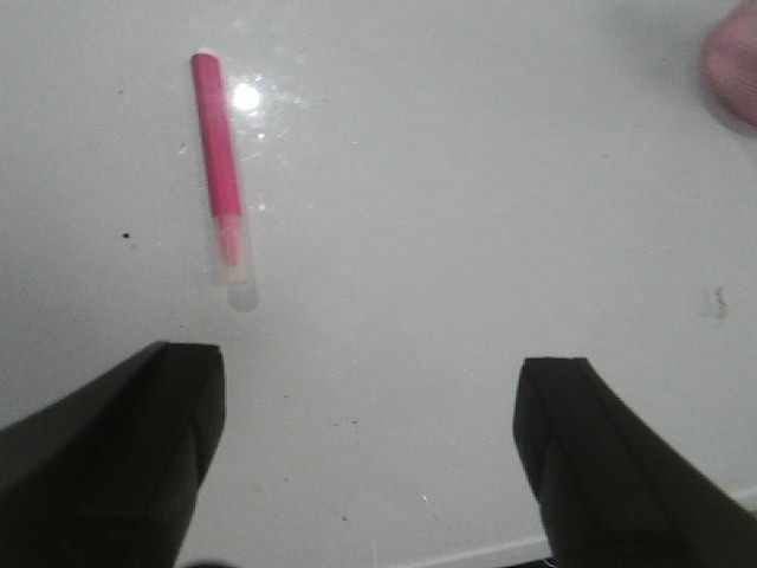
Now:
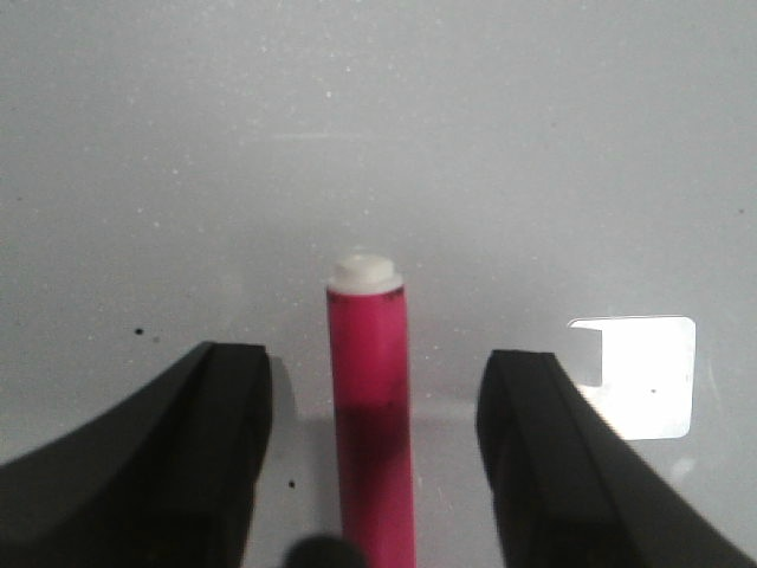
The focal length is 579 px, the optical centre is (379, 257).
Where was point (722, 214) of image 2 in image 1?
[343, 35]
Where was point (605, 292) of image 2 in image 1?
[305, 64]
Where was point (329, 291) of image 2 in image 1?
[197, 61]
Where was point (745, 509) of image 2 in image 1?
[376, 141]
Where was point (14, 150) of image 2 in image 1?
[82, 33]
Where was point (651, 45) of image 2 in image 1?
out of view
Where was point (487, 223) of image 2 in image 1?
[258, 43]
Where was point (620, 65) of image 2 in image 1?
out of view
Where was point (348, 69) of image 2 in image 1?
out of view
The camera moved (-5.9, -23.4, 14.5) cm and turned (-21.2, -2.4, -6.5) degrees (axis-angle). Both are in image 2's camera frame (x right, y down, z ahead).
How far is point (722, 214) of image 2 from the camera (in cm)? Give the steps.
Same point in image 1: (343, 35)
Lens distortion: small
Without the rotation = (343, 35) rotated by (21.2, 2.4, 6.5) degrees = (408, -269)
Parallax in y = -269 - 214 = -483 px
Pixels from centre = -269 - 257 = -526 px
Depth = (focal length × move down - pixels from centre × move ahead) / parallax = (579 × (-23.4) - (-526) × 14.5) / (-483) = (-13548.6 - (-7627)) / (-483) = -5921.6 / (-483) = 12.3 cm
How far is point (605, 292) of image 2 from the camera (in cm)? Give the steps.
Same point in image 1: (305, 64)
Lens distortion: small
Without the rotation = (305, 64) rotated by (21.2, 2.4, 6.5) degrees = (357, -229)
Parallax in y = -229 - 292 = -521 px
Pixels from centre = -229 - 257 = -486 px
Depth = (focal length × move down - pixels from centre × move ahead) / parallax = (579 × (-23.4) - (-486) × 14.5) / (-521) = (-13548.6 - (-7047)) / (-521) = -6501.6 / (-521) = 12.5 cm
